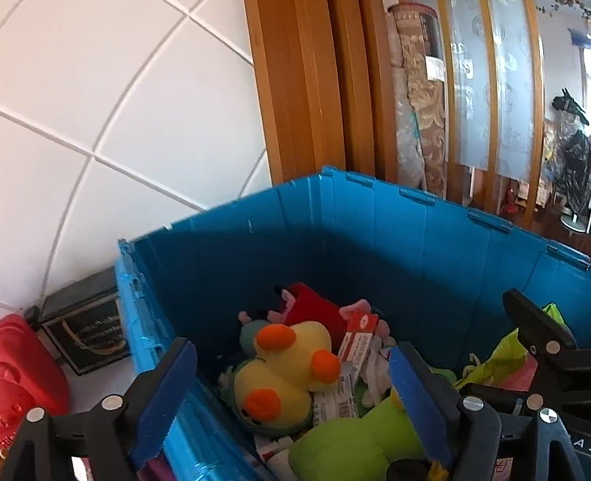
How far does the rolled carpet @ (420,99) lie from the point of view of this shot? 94.7 centimeters
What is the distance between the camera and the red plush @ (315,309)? 43.6 centimeters
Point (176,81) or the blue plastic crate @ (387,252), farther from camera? point (176,81)
